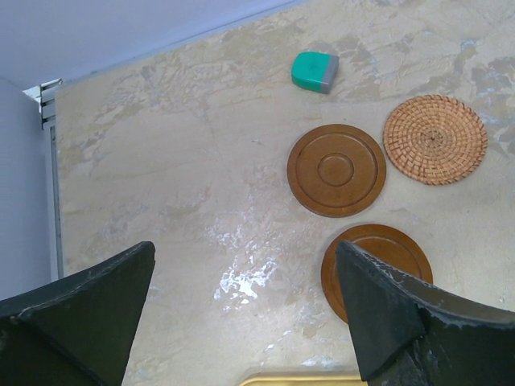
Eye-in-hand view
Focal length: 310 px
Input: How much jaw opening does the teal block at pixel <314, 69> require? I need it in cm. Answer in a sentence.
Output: That'd be about 5.5 cm.
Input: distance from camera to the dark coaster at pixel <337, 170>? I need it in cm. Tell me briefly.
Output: Estimated at 35.7 cm.
